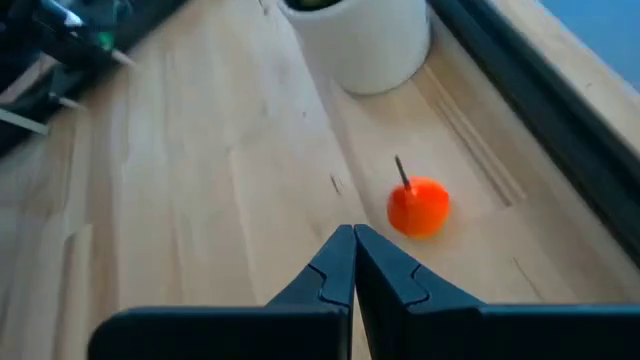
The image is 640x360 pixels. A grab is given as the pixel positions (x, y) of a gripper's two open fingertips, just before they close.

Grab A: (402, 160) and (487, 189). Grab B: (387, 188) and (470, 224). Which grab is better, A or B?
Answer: B

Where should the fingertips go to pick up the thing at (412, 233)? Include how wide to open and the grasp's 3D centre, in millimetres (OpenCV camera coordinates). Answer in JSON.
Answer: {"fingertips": [[380, 243], [465, 182]], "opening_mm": 54, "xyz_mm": [51, 17, 171]}

